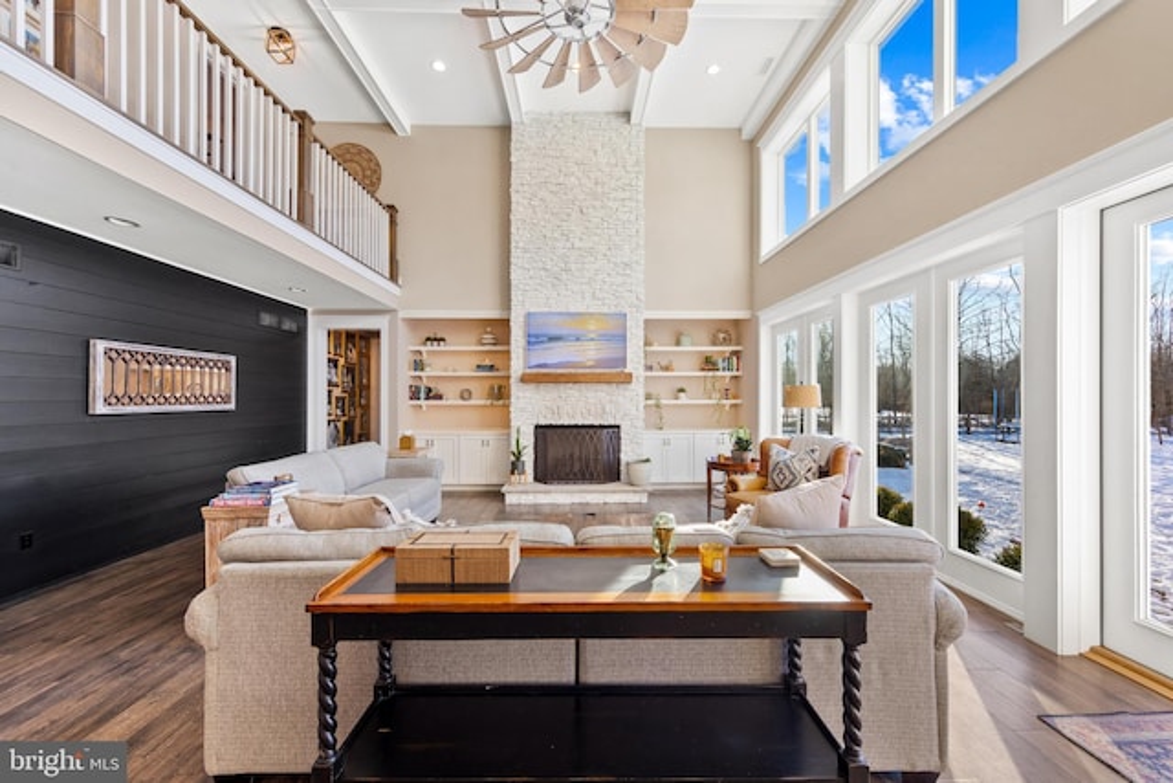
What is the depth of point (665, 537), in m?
1.694
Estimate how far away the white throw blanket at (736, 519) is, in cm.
228.7
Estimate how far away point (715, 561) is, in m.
1.543
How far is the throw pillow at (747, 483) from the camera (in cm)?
481.6
